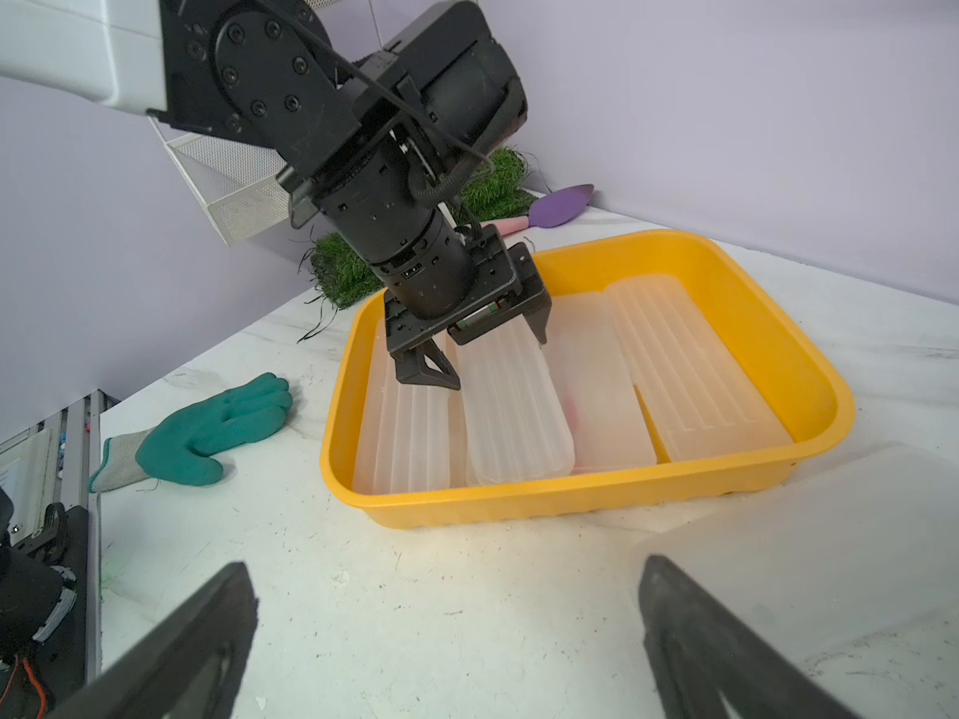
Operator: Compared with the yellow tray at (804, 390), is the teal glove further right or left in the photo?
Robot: Left
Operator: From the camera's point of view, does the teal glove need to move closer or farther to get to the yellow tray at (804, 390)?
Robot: Closer
